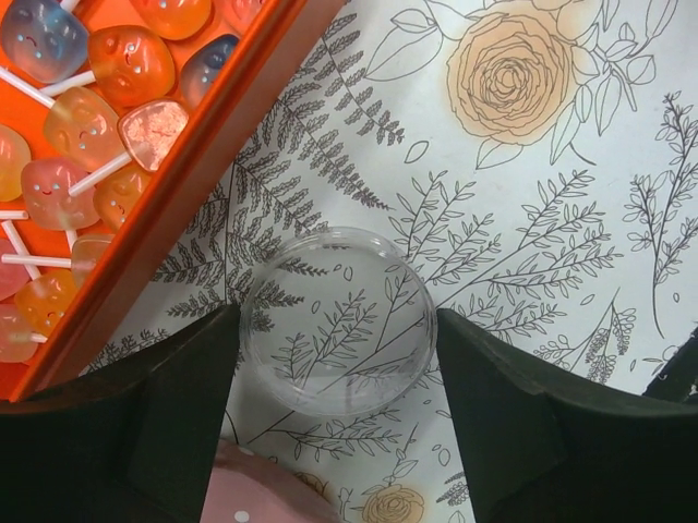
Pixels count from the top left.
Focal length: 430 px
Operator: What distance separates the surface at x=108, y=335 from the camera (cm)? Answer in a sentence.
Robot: It's roughly 14.3 cm from the lens.
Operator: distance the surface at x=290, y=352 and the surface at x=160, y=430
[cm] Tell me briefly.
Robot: Around 7.2 cm.
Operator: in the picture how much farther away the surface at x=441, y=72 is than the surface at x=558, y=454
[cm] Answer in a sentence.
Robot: The surface at x=441, y=72 is 6.3 cm farther back.
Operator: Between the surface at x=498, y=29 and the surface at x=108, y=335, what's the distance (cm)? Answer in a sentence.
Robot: That's roughly 15.8 cm.
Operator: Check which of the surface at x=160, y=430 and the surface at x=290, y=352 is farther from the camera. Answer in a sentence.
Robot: It would be the surface at x=290, y=352.
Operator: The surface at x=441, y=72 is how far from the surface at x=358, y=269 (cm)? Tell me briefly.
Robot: About 6.8 cm.
